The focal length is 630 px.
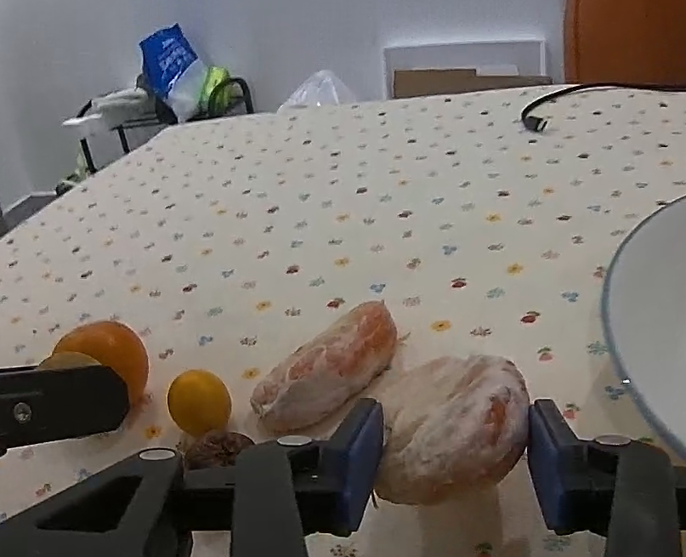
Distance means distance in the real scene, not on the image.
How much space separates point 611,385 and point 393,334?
8.4 cm

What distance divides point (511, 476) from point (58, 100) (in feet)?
8.50

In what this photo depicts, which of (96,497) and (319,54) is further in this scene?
(319,54)

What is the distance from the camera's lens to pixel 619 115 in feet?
1.41

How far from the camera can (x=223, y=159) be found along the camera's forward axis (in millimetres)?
507

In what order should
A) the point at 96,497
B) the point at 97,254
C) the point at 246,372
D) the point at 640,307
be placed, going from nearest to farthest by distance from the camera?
the point at 96,497, the point at 640,307, the point at 246,372, the point at 97,254

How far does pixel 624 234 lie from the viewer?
0.29 m

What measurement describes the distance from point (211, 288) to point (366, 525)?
7.10 inches

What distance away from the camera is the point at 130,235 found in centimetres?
41.4

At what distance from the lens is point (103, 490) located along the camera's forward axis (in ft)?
0.28

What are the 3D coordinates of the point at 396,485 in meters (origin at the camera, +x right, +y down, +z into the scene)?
(0.010, 0.043, 0.128)

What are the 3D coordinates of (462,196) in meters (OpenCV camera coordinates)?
(0.068, -0.048, 0.358)

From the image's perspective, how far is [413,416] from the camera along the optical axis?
13.5 centimetres

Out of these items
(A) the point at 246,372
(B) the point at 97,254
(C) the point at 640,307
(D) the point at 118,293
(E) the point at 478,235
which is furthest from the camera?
(B) the point at 97,254

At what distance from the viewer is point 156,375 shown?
0.27 meters

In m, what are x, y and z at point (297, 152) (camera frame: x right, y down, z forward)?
(-0.036, -0.096, 0.485)

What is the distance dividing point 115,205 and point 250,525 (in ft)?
1.43

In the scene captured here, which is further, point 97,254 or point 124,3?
point 124,3

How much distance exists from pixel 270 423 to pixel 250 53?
6.204 ft

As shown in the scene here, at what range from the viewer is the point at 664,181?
330 millimetres

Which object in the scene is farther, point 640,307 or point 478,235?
point 478,235

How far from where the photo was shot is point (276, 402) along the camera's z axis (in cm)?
22.0

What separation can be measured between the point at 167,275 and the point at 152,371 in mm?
87
